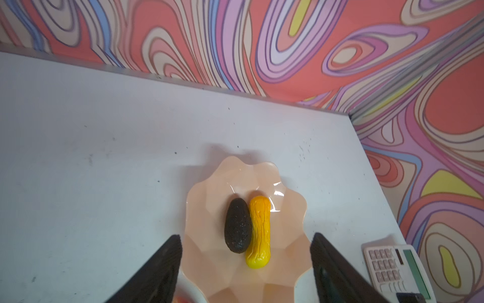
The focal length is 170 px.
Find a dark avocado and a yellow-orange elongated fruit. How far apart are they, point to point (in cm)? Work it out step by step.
Dark avocado: at (237, 230), depth ~ 28.9 cm
Yellow-orange elongated fruit: at (258, 253), depth ~ 29.1 cm
Offset across the image ~ 5.0 cm
Depth offset = 29.1 - 28.9 = 0.2 cm
Total distance = sqrt(offset across the image**2 + depth offset**2) = sqrt(5.0**2 + 0.2**2) = 5.0 cm
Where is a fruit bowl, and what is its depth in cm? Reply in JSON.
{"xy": [215, 268], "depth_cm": 28.3}
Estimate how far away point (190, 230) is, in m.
0.273
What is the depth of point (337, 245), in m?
0.418
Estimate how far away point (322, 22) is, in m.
0.413
